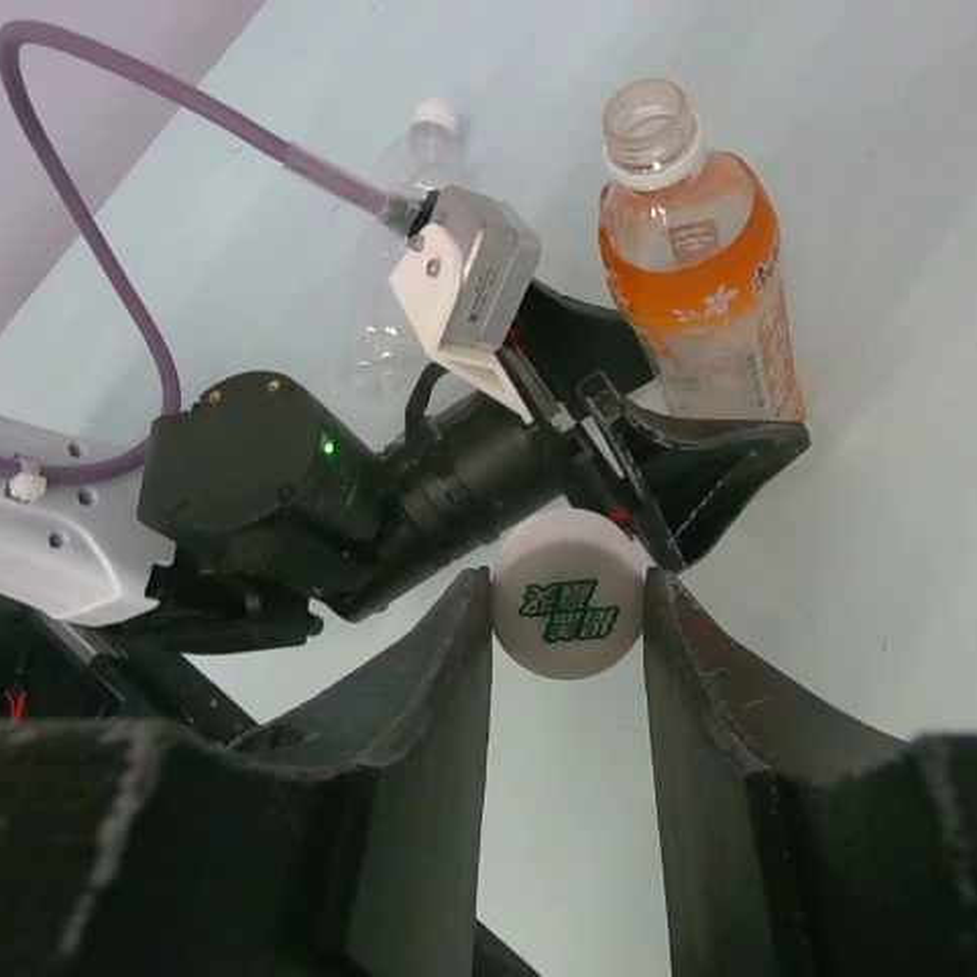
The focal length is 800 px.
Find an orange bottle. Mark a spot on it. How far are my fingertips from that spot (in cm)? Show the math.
Where the fingertips would meet: pixel (570, 583), depth ≈ 14.9 cm
Orange bottle: pixel (701, 288), depth ≈ 26.7 cm
Forward = object depth - fingertip depth = 26.7 - 14.9 = 11.8 cm
Right of the fingertips ≈ 4.3 cm
Down from the fingertips ≈ -8.6 cm
Distance = sqrt(forward^2 + right^2 + down^2) = sqrt(11.8^2 + 4.3^2 + (-8.6)^2) = 15.2 cm
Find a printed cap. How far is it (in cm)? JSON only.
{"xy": [566, 593], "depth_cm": 14.4}
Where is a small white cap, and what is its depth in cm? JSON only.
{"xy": [434, 117], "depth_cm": 53.4}
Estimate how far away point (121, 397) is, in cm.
59.2
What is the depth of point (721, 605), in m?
0.396
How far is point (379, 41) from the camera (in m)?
0.651
